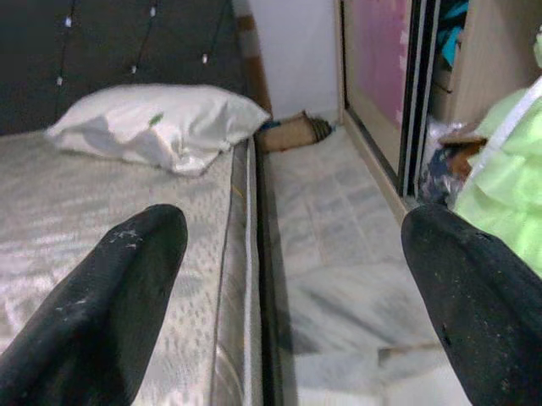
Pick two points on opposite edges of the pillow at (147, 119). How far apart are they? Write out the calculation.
Actual size: about 52.2 cm
Endpoints: (73, 104), (242, 140)
Size in the image = sqrt((242 - 73)^2 + (140 - 104)^2) = 173 px
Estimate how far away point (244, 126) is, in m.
1.009
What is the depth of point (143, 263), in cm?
7.2
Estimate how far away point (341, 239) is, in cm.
113.7
